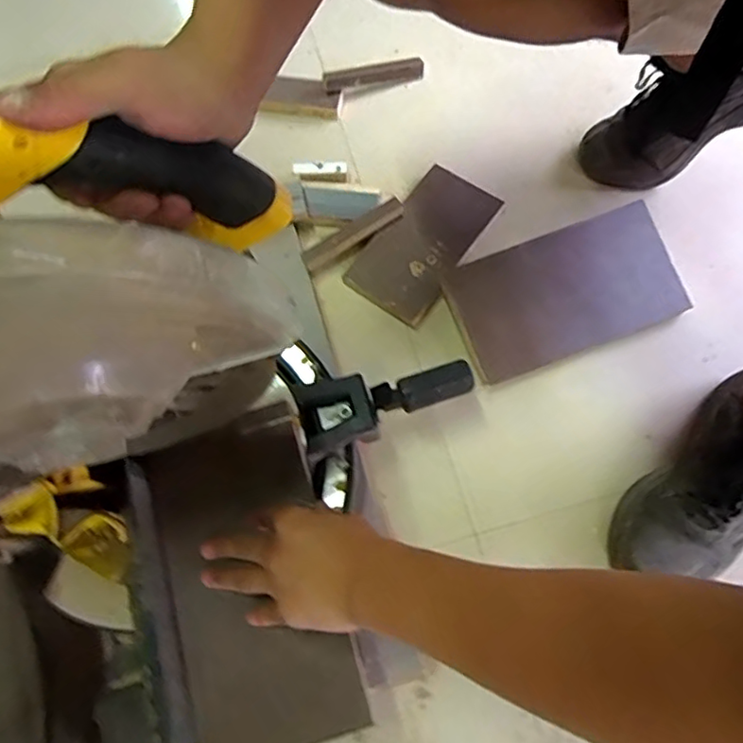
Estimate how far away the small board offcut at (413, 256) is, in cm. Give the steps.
Edges: (464, 180), (377, 306)
True span ≈ 19.0 cm
Span in the image = √((464 − 377)² + (306 − 180)²) = 153 px
Focal length ≈ 580 px
Distance from the camera = focal length × true span / span in the image = 580 × 19.0 / 153 = 72.0 cm
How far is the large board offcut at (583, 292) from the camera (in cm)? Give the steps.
Edges: (461, 332), (669, 254)
True span ≈ 25.7 cm
Span in the image = √((669 − 461)² + (332 − 254)²) = 222 px
Distance from the camera = focal length × true span / span in the image = 580 × 25.7 / 222 = 67.1 cm
